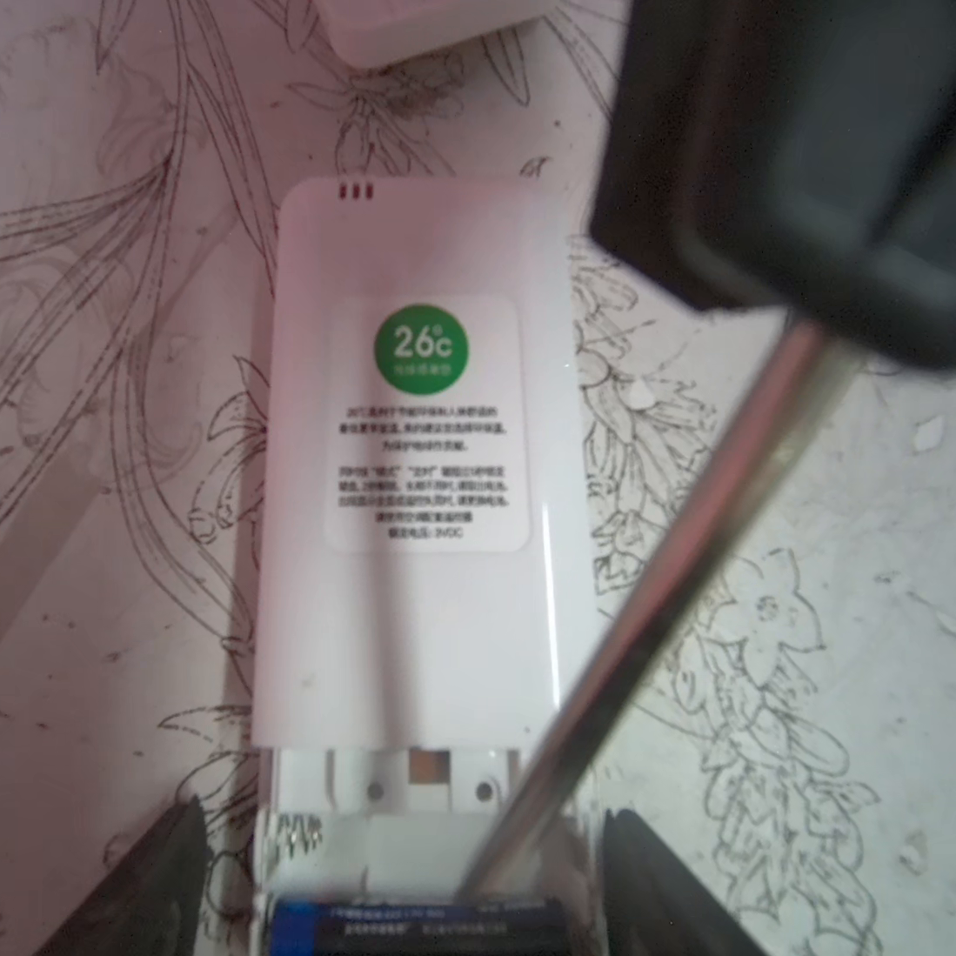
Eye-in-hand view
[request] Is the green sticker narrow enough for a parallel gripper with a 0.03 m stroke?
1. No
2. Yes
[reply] 2.
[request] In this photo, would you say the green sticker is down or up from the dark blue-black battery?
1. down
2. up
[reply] 2.
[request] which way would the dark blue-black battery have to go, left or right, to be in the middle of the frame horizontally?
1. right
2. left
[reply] 1.
